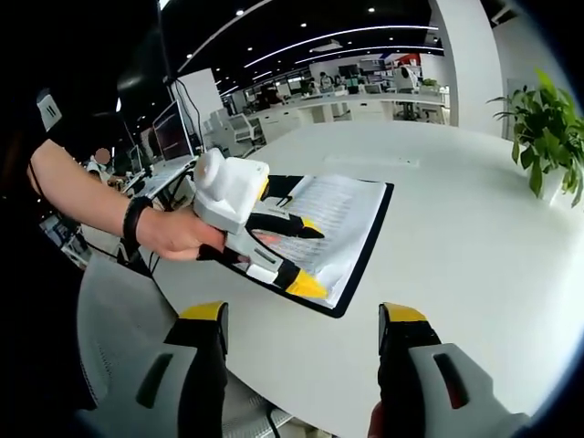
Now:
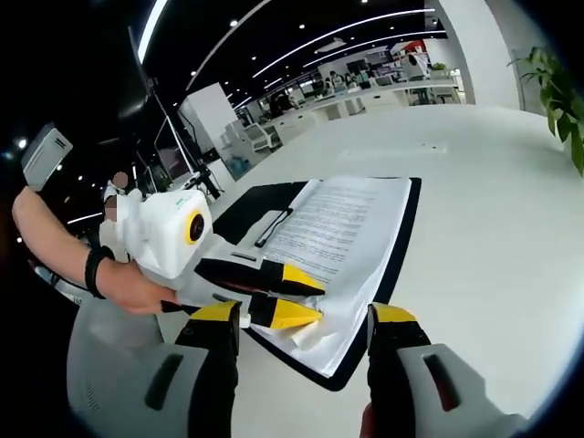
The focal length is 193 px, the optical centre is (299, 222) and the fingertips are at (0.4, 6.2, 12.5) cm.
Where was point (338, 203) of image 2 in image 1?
[330, 194]
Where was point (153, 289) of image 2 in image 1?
[207, 233]
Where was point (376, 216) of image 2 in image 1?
[358, 208]
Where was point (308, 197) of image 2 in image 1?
[306, 188]
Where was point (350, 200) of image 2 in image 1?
[339, 193]
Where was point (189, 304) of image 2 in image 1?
[237, 249]
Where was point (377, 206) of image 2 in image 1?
[359, 201]
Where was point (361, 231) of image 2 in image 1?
[347, 216]
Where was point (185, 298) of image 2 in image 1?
[237, 243]
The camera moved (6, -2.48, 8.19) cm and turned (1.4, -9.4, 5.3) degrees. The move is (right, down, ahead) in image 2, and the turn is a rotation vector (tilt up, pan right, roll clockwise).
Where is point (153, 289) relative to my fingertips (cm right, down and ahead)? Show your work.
In image 1: (207, 233)
Lens distortion: too large to triangulate
Depth by eye ≈ 13.2 cm
Right of the camera ≈ -13.4 cm
Down from the camera ≈ 6.2 cm
From the fingertips = (right, down, depth) - fingertips = (-13.4, 6.2, 13.2) - (0.4, 6.2, 12.5) = (-13.8, 0.0, 0.7) cm
Is that point where the fingertips would close? no
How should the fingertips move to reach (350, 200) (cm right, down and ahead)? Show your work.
In image 1: (339, 193)
Lens distortion: too large to triangulate
Depth by eye ≈ 29.6 cm
Right of the camera ≈ 8.1 cm
Down from the camera ≈ -3.6 cm
From the fingertips = (right, down, depth) - fingertips = (8.1, -3.6, 29.6) - (0.4, 6.2, 12.5) = (7.7, -9.8, 17.1) cm
Is that point where the fingertips would close? no
